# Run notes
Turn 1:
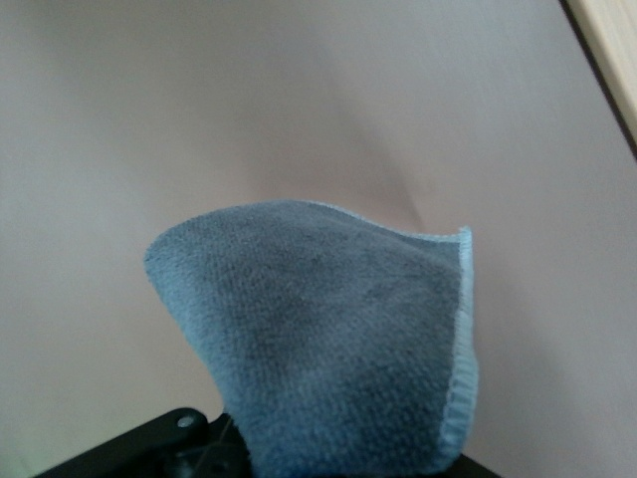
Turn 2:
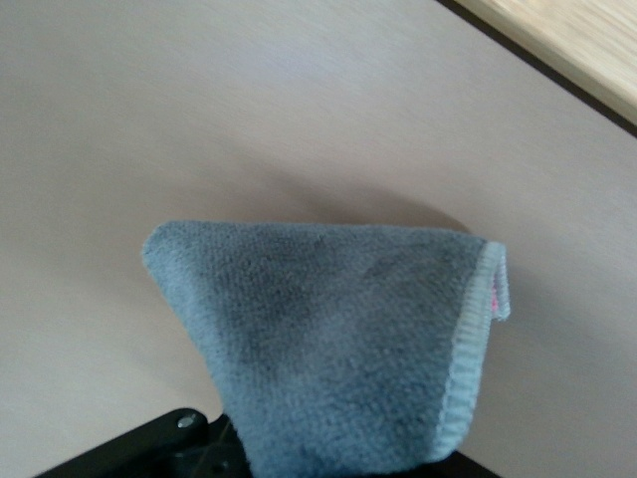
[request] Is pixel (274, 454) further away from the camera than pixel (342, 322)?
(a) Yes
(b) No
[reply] b
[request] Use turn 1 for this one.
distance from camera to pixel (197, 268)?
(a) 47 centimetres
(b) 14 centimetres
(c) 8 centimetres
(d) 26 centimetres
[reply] b
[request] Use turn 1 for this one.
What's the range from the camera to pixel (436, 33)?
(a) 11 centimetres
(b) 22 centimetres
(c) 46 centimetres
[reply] b
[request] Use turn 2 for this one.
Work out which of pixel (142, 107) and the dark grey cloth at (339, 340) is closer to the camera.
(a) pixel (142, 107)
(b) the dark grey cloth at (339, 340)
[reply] b
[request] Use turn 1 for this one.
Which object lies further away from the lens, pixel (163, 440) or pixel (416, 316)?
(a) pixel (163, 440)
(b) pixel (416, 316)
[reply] b
